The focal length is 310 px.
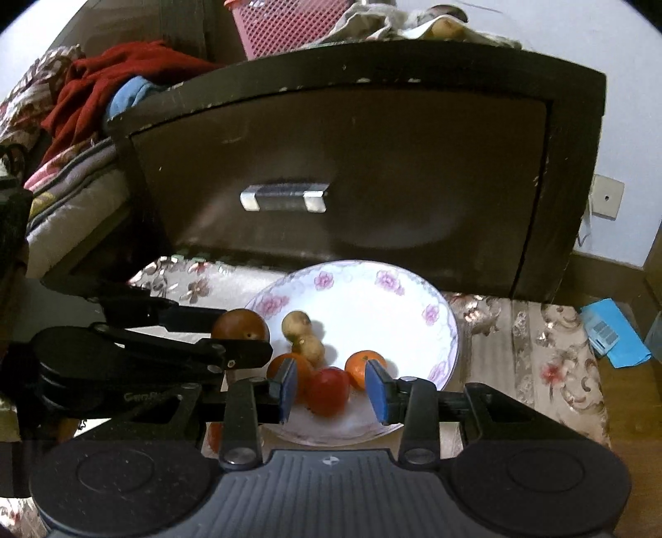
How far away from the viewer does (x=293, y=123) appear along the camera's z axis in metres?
0.234

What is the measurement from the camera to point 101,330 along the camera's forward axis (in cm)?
10.8

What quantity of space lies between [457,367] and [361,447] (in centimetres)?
9.8

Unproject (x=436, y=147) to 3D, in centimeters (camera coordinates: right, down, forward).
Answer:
(7.6, -11.0, 21.0)

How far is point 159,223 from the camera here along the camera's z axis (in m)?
0.384

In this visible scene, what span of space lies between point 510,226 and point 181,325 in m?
0.266

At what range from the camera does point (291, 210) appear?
297 millimetres

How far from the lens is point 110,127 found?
0.948ft

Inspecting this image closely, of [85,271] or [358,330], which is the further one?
[85,271]

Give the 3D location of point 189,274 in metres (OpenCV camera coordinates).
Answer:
(-0.188, -0.021, 0.365)

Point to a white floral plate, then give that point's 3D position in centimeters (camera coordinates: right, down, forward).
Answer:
(393,306), at (5.1, 1.3, 26.9)

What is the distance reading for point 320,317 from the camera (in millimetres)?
277

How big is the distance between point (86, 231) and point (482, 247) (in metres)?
0.490

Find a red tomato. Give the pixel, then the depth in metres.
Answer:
[329, 391], 0.189 metres

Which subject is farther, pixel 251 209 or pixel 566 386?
pixel 251 209

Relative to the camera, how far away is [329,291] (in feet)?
0.967

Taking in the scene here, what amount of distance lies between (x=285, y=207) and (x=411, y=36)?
8.04 inches

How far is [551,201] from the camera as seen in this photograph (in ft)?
0.645

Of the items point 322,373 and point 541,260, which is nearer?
point 322,373
